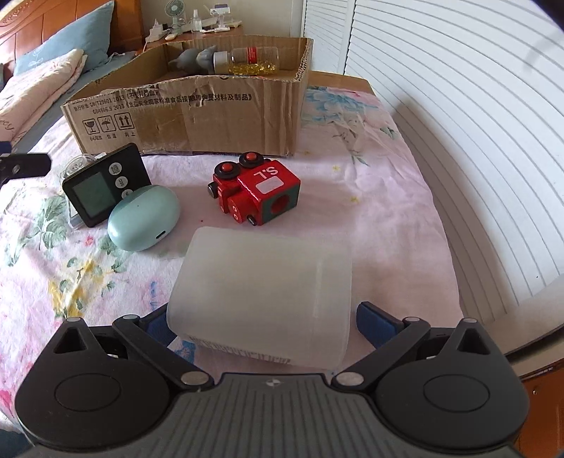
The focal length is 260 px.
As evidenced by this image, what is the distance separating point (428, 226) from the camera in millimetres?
186

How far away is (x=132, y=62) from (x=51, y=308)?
1.107 ft

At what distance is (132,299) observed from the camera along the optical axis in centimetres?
15.3

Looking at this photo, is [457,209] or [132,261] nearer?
[132,261]

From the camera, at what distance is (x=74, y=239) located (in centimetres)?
17.9

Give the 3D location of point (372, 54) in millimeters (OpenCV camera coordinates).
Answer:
(236, -443, 473)

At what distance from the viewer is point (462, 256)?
32.1 centimetres

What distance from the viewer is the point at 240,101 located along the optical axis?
18.4 cm

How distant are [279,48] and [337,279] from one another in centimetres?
38.5

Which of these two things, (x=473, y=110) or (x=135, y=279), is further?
(x=473, y=110)

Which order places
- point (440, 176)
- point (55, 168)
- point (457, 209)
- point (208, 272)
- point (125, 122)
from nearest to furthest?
point (208, 272), point (125, 122), point (55, 168), point (457, 209), point (440, 176)

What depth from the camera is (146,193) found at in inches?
6.94

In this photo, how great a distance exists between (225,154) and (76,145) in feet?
0.758

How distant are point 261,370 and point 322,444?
0.304ft

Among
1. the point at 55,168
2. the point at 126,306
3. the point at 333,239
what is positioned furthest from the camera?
the point at 55,168

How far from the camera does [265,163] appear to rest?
0.195 meters

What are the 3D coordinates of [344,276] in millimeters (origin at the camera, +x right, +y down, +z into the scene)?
(31, 15, 110)

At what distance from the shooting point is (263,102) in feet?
0.599

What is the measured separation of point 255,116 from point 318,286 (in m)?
0.151

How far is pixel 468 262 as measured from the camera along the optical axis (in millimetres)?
308

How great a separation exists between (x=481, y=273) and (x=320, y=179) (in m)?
0.278

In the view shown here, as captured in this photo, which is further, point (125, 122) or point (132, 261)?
point (125, 122)

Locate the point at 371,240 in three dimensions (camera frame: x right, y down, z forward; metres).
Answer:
(0.070, -0.001, 0.178)
